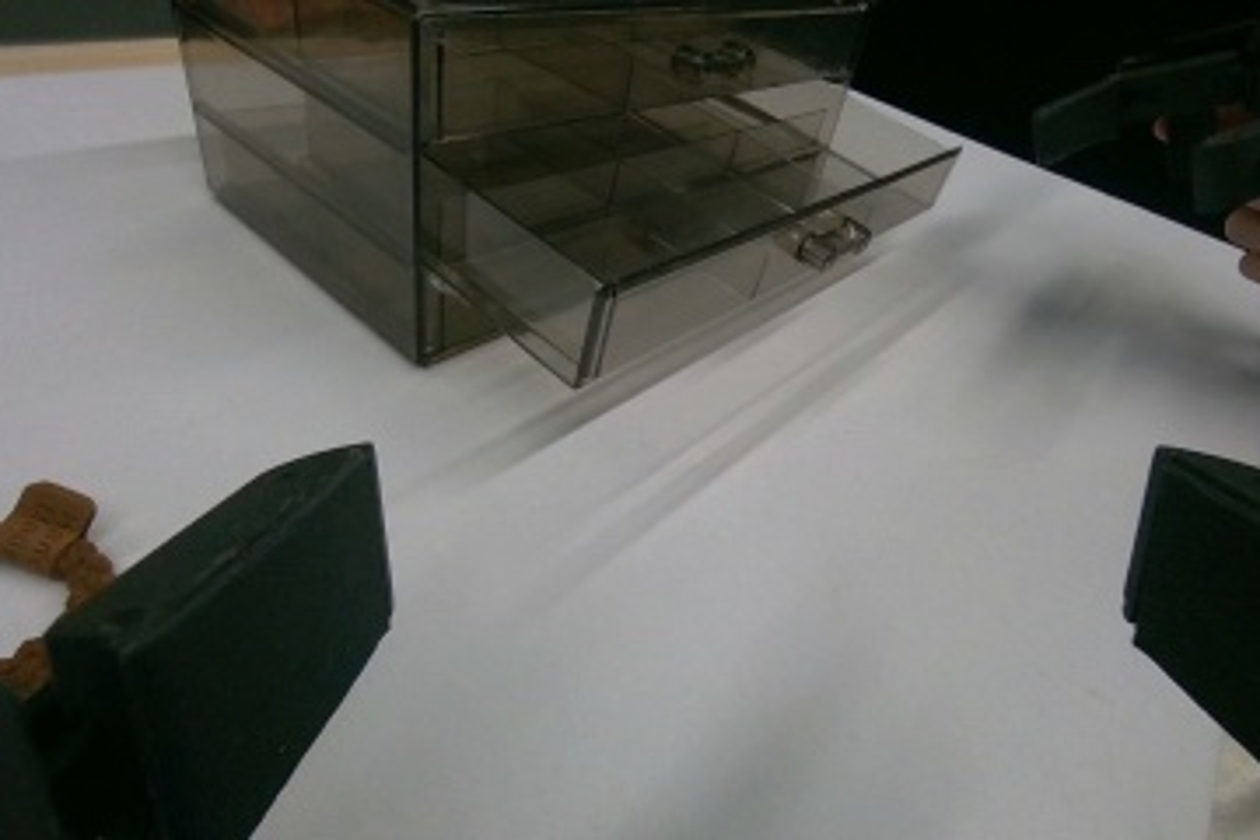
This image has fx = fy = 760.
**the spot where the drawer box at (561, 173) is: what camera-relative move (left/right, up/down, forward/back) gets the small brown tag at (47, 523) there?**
right 9.8 cm; up 10.1 cm; forward 7.9 cm

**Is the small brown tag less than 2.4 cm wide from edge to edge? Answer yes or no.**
yes

